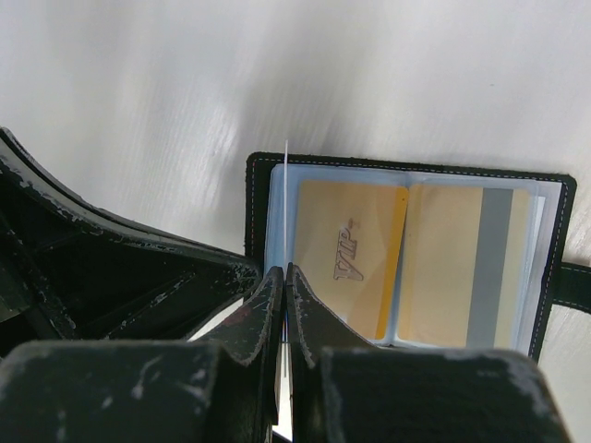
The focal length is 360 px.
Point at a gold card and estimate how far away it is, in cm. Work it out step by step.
Position in the image: (349, 226)
Endpoints: (293, 253), (396, 263)
Size in pixels = √((396 - 293)² + (263 - 253)²) = 103 px
Actual size ≈ 5.3 cm
Distance from the camera = focal length · actual size / size in pixels = 360 · 5.3 / 103 = 18.5 cm
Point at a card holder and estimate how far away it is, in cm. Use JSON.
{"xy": [524, 205], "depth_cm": 17.4}
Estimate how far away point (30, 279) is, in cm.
11.0
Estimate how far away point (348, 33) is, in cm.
19.0
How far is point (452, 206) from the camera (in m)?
0.179
